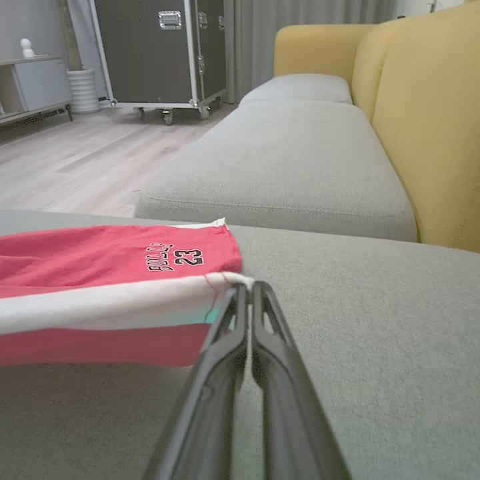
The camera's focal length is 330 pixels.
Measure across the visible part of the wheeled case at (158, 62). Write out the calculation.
Physical size ≈ 102.7 cm
Opposite edges: (102, 62), (225, 62)
Size in pixels = 225 - 102 = 123 px
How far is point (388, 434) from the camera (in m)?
0.216
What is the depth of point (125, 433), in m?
0.215
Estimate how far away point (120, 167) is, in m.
1.802
